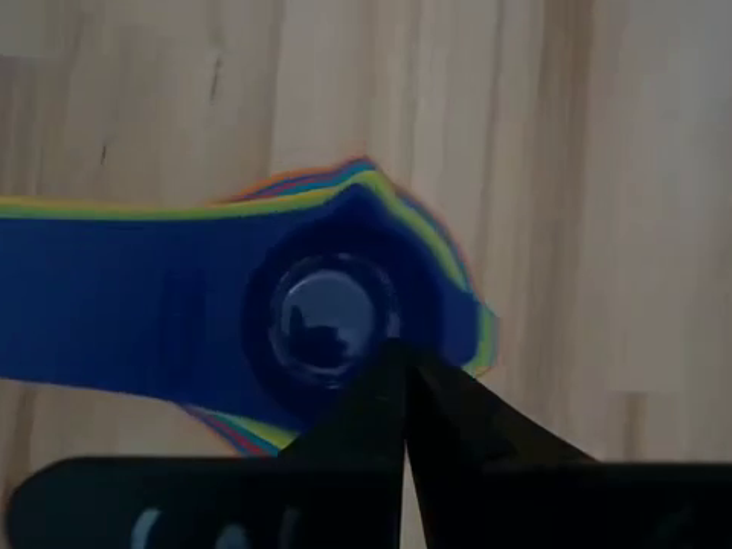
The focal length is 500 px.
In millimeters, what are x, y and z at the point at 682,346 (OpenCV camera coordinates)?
(157, 36, 242)

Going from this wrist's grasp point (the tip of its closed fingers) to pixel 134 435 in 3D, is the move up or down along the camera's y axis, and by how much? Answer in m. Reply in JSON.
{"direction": "down", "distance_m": 0.034}

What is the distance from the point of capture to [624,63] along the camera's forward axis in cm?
24.3

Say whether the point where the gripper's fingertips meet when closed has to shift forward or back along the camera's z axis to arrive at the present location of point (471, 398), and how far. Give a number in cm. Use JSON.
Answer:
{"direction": "back", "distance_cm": 3.4}

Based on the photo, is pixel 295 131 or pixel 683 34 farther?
pixel 683 34

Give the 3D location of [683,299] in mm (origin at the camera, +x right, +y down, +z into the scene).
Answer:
(159, 13, 244)

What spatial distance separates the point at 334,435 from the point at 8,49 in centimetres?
17.6

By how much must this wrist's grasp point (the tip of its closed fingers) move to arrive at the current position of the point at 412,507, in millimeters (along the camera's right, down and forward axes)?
(8, 71, 83)

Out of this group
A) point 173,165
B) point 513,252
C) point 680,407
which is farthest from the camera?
point 680,407

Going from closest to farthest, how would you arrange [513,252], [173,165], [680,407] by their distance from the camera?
[173,165] → [513,252] → [680,407]

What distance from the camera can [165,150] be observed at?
174mm

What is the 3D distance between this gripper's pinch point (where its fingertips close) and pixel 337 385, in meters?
0.07

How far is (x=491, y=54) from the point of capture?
21.9 centimetres

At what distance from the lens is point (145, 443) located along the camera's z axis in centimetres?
16.5

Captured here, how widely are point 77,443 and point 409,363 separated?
128 millimetres

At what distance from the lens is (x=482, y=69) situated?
0.712 feet

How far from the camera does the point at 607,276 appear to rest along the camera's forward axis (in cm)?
23.0

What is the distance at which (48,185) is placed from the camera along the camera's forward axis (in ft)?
0.53

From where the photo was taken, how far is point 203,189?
17.7 centimetres

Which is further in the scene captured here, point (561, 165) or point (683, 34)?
point (683, 34)

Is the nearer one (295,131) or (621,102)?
(295,131)

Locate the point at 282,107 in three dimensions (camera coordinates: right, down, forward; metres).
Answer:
(-0.032, -0.063, 0.188)

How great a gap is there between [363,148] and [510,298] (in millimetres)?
89

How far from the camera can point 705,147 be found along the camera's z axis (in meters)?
0.26

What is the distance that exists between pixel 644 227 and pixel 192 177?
0.21 metres

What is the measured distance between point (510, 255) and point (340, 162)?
0.273ft

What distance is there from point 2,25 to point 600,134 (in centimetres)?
24.3
